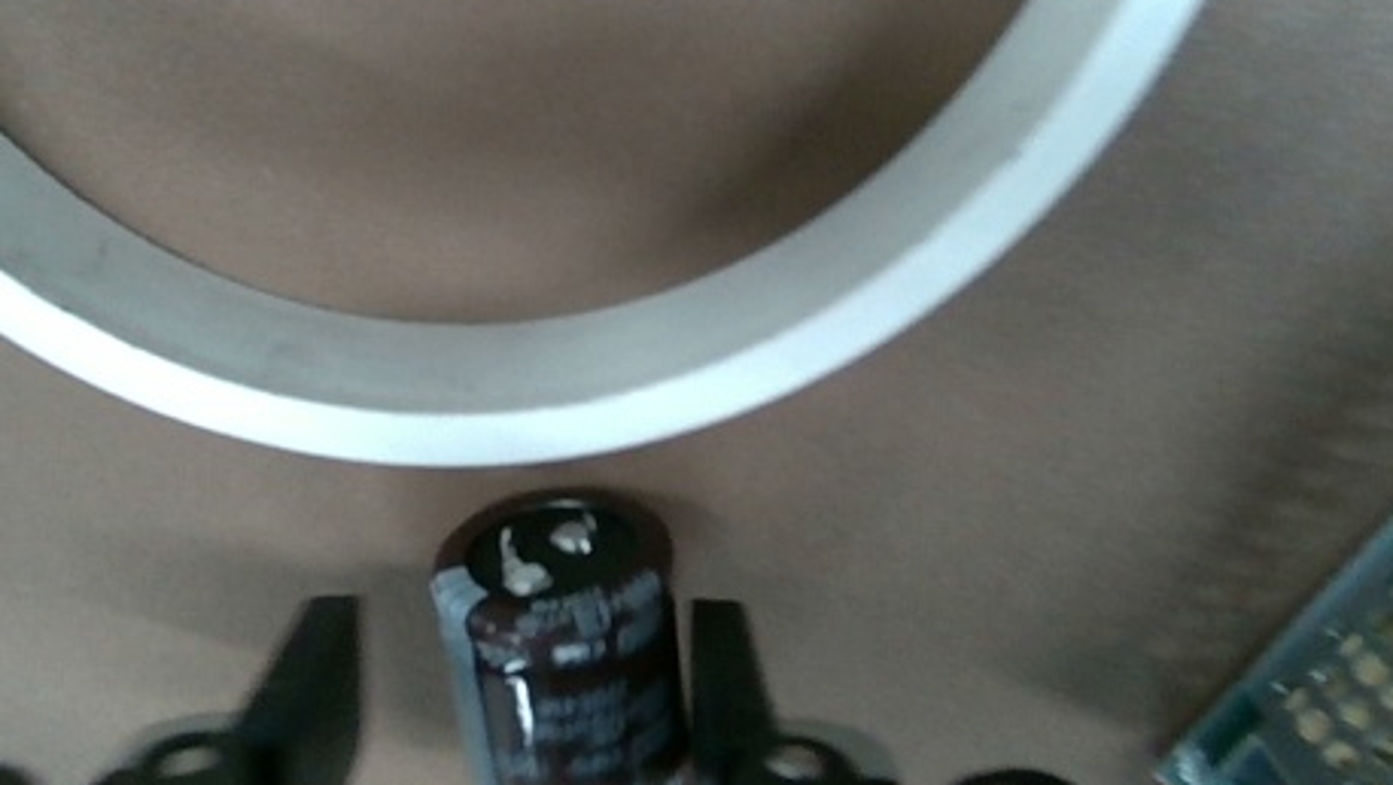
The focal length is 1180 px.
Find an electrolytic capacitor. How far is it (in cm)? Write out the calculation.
Location: (567, 734)
Opposite edges: (461, 715), (679, 690)
Size in pixels = √((679 − 461)² + (715 − 690)²) = 219 px
Actual size ≈ 2.7 cm
Distance from the camera = focal length × actual size ÷ size in pixels = 1180 × 2.7 ÷ 219 = 14.5 cm
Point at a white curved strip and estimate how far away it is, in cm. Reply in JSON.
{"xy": [521, 387], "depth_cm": 13.6}
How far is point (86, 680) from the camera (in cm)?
17.2
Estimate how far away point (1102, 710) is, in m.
0.170
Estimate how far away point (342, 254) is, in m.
0.150
